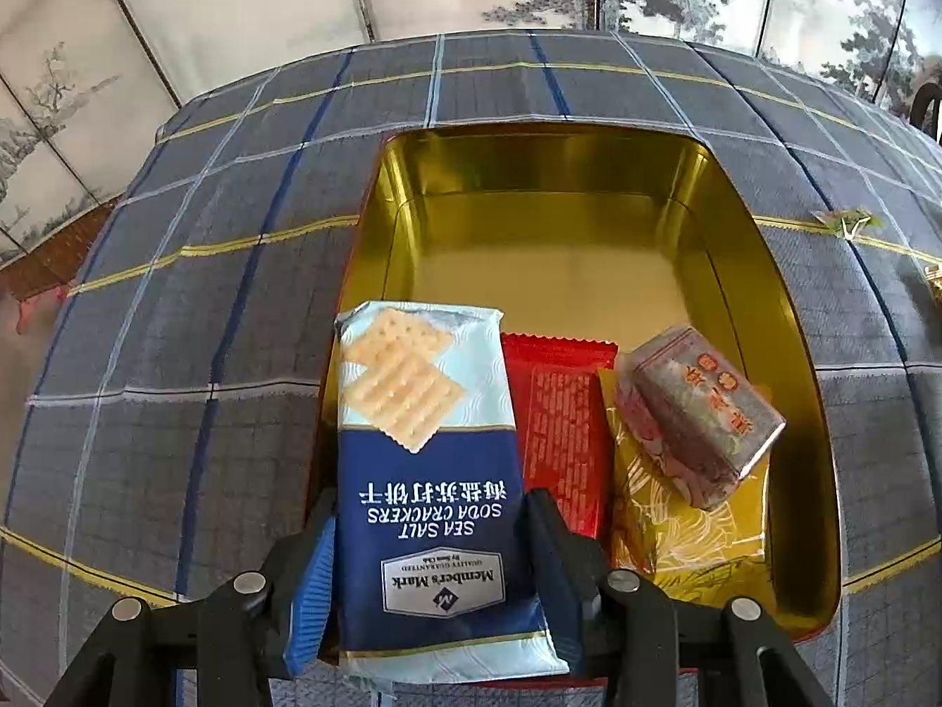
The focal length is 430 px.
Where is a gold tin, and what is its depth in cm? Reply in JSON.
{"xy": [580, 219], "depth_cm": 21.8}
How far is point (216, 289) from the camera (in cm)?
24.0
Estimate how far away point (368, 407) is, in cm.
11.6
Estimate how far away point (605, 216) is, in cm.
21.7
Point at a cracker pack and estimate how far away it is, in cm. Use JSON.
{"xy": [431, 494], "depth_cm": 10.7}
